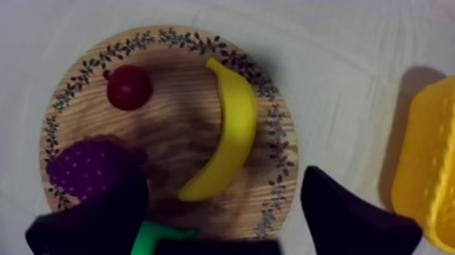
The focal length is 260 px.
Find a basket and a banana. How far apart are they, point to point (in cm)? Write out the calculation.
Basket: at (427, 177), depth ≈ 21.7 cm
Banana: at (231, 129), depth ≈ 24.7 cm
Difference across the image ≈ 21.0 cm
Depth difference = 24.7 − 21.7 = 3.0 cm
Distance = √(difference across the image² + depth difference²) = √(21.0² + 3.0²) = 21.2 cm
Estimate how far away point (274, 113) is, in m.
0.28
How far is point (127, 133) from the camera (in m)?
0.27
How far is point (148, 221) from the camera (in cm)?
24.9
